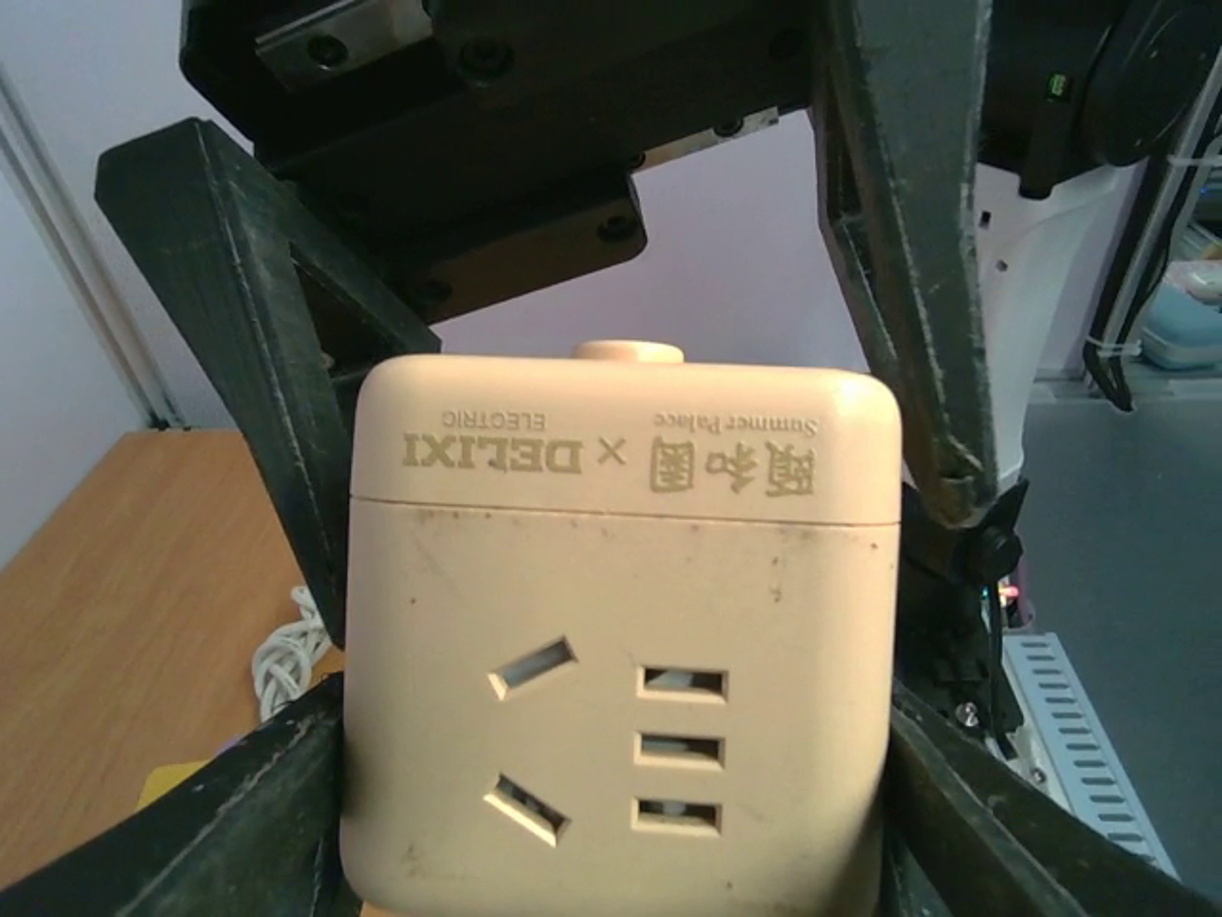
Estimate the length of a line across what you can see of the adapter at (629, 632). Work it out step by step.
Real size: about 5.5 cm
Edge pixels: (349, 624), (891, 640)
Apparent size = sqrt((891 - 349)^2 + (640 - 624)^2) = 542 px
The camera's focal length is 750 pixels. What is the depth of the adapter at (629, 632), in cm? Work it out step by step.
Distance from the camera = focal length * real size / apparent size = 750 * 5.5 / 542 = 7.6 cm
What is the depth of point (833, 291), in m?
0.730
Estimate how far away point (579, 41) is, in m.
0.102
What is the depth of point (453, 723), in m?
0.074
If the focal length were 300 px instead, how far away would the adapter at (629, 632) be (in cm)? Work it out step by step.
Distance from the camera = focal length * real size / apparent size = 300 * 5.5 / 542 = 3.0 cm
